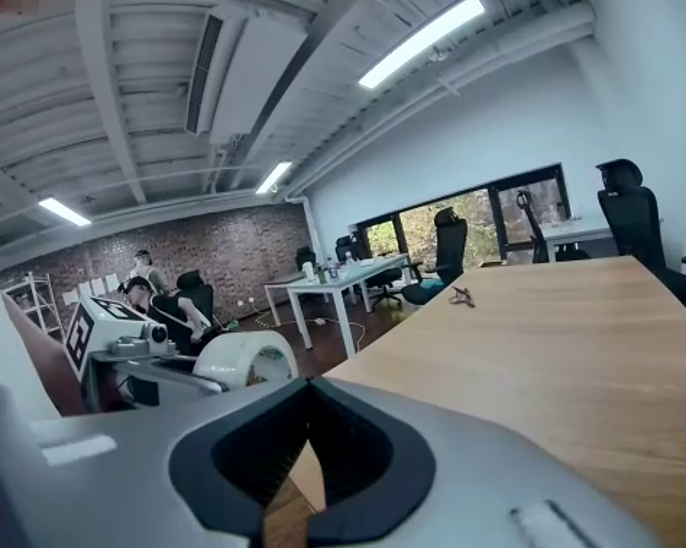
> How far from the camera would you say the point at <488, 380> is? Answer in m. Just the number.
0.35
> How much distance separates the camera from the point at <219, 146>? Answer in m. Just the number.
2.28
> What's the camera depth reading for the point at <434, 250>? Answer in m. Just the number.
3.53
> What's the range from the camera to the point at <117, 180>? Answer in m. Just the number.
2.17
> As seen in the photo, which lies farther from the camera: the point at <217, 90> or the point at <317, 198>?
point at <317, 198>
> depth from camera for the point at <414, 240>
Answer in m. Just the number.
3.75
